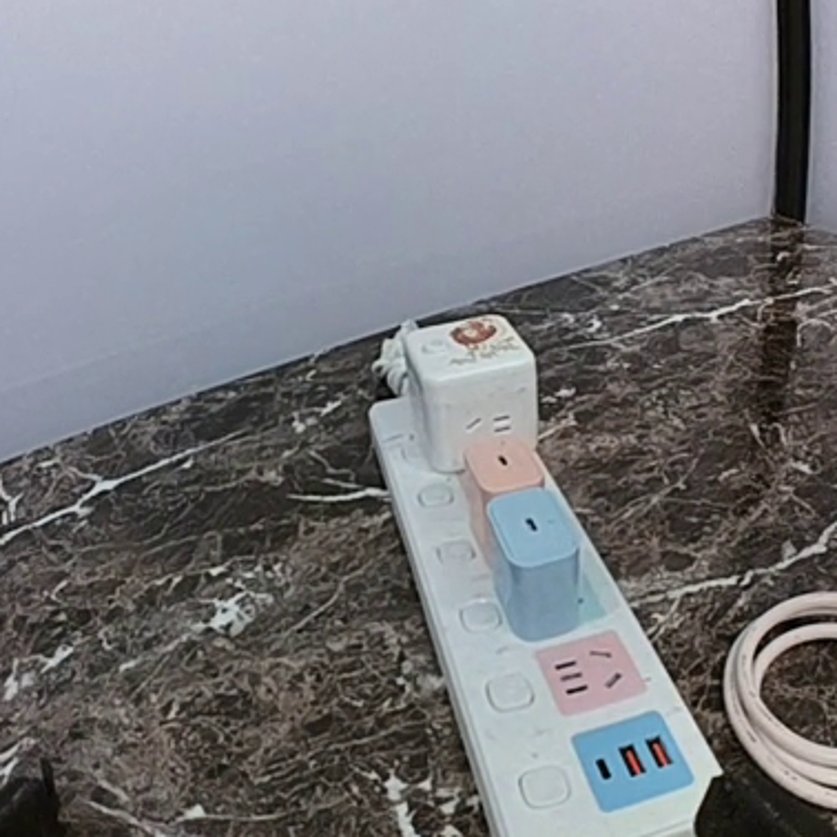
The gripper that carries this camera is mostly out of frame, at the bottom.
<question>What direction, left or right, puts the gripper in line with the white power strip at (596, 767)?</question>
<answer>Right</answer>
<question>How far forward is the white power strip at (596, 767), measured from the fingertips along where the gripper points?</question>
<answer>3.9 inches</answer>
